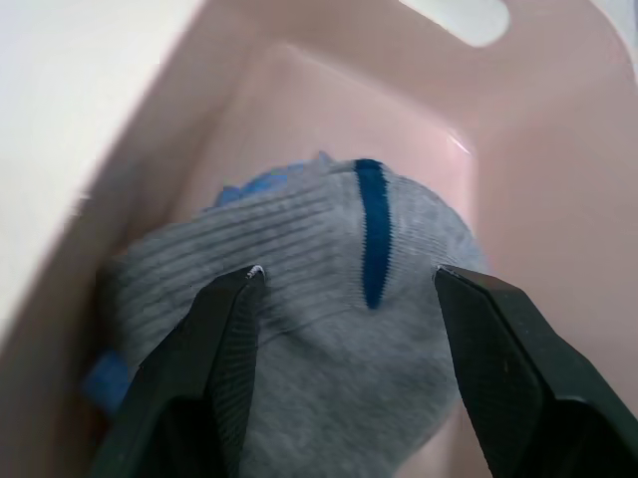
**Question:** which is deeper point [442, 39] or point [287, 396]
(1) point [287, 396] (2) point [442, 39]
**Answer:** 2

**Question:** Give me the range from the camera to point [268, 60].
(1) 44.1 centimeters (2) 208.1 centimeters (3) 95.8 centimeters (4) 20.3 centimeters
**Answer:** 4

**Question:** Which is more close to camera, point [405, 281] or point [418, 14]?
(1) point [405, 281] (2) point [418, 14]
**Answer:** 1

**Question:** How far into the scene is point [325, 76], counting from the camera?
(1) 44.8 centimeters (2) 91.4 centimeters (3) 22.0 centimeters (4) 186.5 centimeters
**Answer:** 3

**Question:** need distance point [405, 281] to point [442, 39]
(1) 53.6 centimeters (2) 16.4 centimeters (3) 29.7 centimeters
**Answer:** 2

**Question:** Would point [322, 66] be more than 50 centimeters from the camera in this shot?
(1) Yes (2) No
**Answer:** 2

